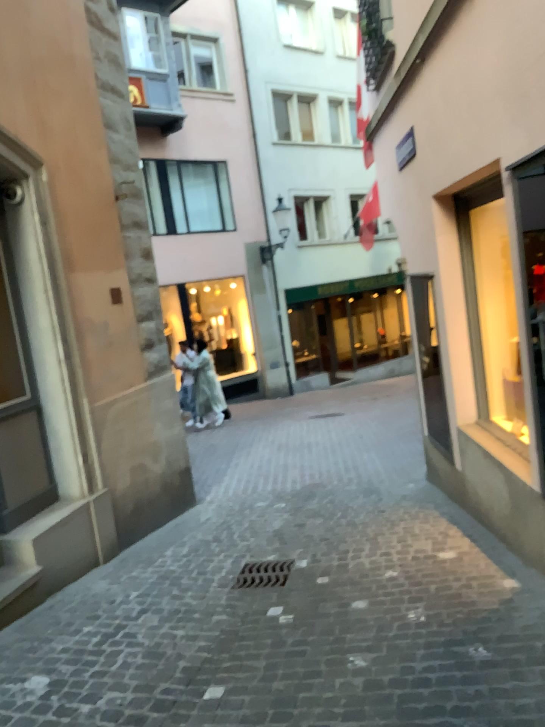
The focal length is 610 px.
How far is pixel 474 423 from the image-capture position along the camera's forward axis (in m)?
4.62

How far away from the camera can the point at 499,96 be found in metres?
2.90

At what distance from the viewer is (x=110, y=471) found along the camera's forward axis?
16.1 ft

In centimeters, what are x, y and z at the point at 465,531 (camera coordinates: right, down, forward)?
(137, 124, 431)

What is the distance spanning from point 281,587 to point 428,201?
2.86 meters

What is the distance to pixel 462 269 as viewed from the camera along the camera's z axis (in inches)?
182

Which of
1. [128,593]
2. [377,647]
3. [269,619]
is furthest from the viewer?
[128,593]

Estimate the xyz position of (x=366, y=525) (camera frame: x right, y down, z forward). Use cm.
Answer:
(74, 132, 477)

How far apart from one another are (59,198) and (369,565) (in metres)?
3.45

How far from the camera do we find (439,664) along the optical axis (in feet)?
8.56

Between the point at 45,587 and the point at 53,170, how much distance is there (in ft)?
9.77

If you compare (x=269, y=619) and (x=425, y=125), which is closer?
(x=269, y=619)

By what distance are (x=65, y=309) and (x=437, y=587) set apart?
10.4 ft

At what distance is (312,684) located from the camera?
2.63 m

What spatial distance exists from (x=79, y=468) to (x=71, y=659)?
1.72 meters

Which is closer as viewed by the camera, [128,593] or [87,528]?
[128,593]

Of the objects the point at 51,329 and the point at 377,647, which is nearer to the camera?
the point at 377,647

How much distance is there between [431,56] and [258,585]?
3.58m

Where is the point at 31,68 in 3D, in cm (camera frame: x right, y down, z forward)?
(-172, -206, 439)

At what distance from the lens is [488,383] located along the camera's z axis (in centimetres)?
453

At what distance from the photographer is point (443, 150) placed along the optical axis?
3.96 meters

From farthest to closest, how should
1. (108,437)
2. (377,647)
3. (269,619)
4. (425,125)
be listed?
(108,437)
(425,125)
(269,619)
(377,647)

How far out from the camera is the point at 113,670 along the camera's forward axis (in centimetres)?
294
